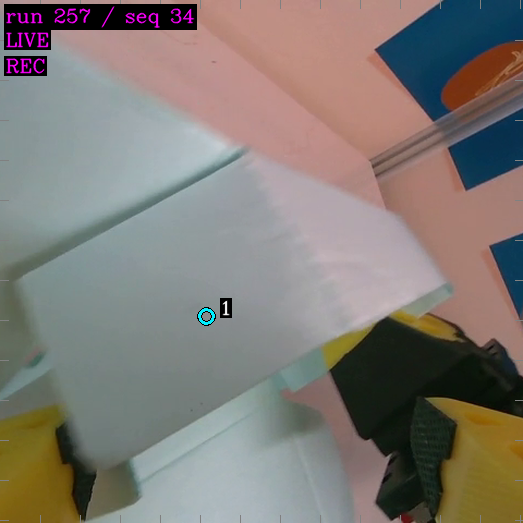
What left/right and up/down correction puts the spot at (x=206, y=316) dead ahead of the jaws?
The lateral and vertical move bringing the gripper in line with the spot at (x=206, y=316) is 9 millimeters to the left and 30 millimeters up.
